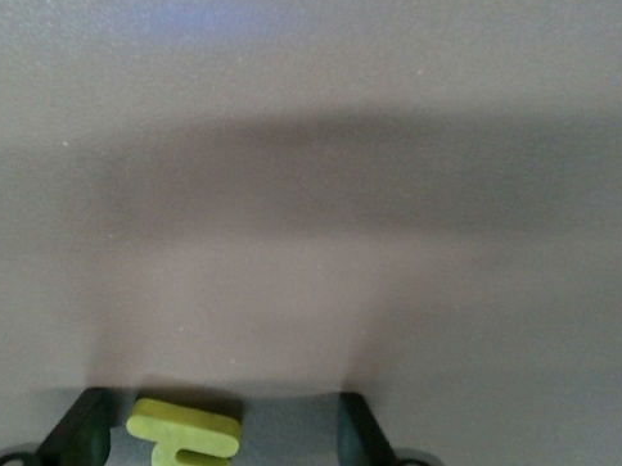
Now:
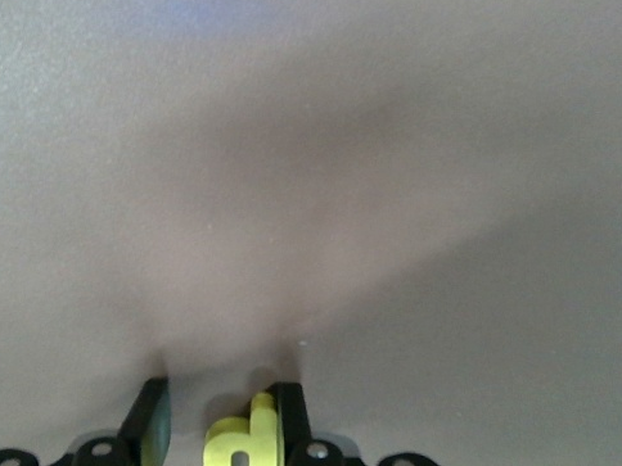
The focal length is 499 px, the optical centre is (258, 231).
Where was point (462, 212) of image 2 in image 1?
[411, 406]
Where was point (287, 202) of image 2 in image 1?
[262, 337]
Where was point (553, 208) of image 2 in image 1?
[489, 433]
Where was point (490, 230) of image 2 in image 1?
[428, 429]
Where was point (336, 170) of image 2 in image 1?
[319, 329]
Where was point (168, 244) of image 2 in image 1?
[135, 329]
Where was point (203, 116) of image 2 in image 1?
[219, 235]
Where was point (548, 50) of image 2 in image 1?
[548, 309]
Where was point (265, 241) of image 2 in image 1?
[226, 362]
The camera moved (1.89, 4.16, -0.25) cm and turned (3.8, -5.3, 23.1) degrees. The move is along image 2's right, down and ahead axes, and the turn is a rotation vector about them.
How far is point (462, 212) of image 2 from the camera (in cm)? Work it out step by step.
In image 1: (411, 406)
Lens distortion: small
With the camera's turn undone = (411, 406) rotated by (-3.8, 5.3, -23.1) degrees = (534, 362)
Parallax in y = 362 - 212 = 150 px
Pixels from centre = 362 - 231 = 131 px
Depth = (focal length · move down - pixels from centre · move ahead) / parallax = (499 · 4.16 - 131 · (-0.25)) / 150 = (2075.84 - (-32.75)) / 150 = 2108.59 / 150 = 14.1 cm
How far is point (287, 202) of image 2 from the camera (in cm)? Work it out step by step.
In image 1: (262, 337)
Lens distortion: small
With the camera's turn undone = (262, 337) rotated by (-3.8, 5.3, -23.1) degrees = (357, 353)
Parallax in y = 353 - 202 = 151 px
Pixels from centre = 353 - 231 = 122 px
Depth = (focal length · move down - pixels from centre · move ahead) / parallax = (499 · 4.16 - 122 · (-0.25)) / 151 = (2075.84 - (-30.5)) / 151 = 2106.34 / 151 = 13.9 cm
